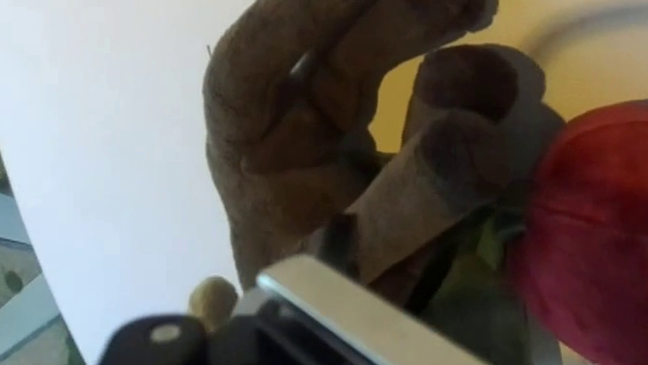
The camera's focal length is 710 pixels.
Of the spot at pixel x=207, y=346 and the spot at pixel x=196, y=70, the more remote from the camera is the spot at pixel x=196, y=70.
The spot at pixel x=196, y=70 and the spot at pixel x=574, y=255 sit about 18.7 centimetres from each other.
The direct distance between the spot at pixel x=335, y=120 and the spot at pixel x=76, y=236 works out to 22.1 centimetres.
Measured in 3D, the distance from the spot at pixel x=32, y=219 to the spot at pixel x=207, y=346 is 34.9 centimetres.
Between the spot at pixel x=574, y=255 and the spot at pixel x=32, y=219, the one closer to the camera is the spot at pixel x=574, y=255.
